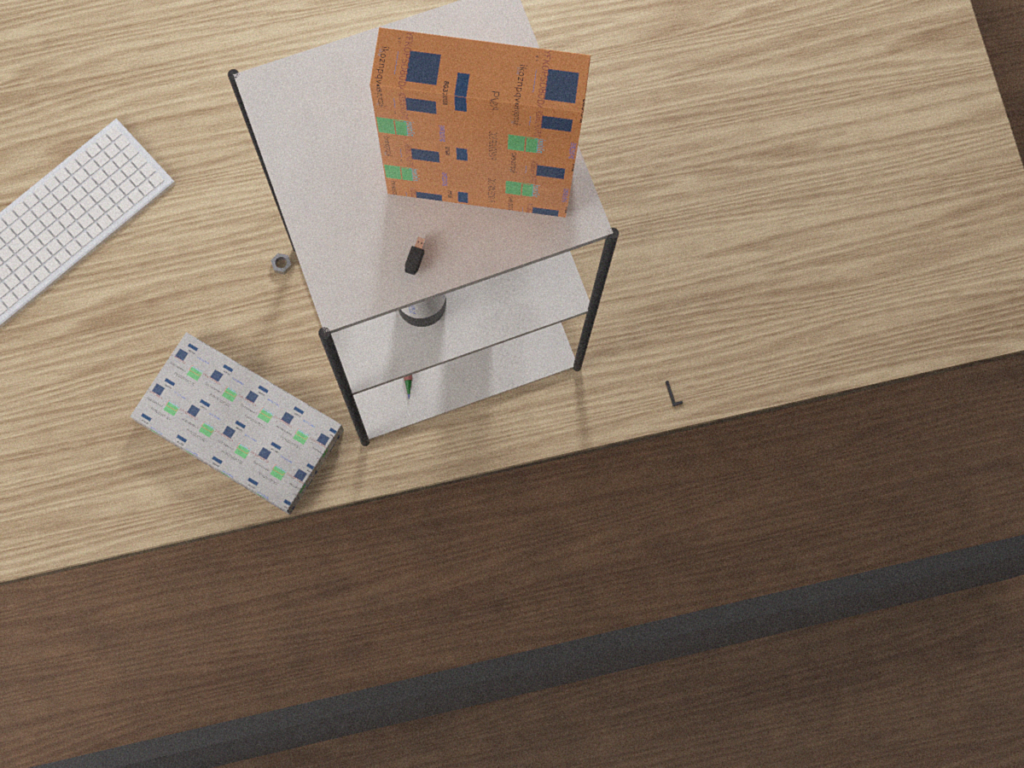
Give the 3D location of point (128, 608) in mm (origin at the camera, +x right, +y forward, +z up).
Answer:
(-665, 2725, -389)

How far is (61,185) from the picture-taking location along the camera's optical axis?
2246 mm

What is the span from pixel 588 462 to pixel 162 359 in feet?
2.885

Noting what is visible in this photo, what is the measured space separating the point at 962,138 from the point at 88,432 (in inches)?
52.27

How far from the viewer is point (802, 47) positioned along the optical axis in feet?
7.655

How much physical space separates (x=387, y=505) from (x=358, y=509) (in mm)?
52

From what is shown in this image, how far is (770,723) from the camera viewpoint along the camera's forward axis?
2705mm

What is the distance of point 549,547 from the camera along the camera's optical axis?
2.764 meters

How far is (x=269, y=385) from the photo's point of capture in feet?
7.090

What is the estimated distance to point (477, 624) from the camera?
8.962ft

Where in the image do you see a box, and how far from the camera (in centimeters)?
[478,120], 140.8 centimeters

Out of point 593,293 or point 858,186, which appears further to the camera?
point 858,186

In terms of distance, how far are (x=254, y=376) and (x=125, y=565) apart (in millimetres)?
737

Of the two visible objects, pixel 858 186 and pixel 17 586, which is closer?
pixel 858 186

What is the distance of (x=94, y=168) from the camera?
7.381 ft

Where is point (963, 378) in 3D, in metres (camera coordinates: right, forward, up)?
(0.819, 2.848, 0.010)

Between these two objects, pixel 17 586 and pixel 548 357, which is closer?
pixel 548 357

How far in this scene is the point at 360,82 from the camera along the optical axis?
1661 mm
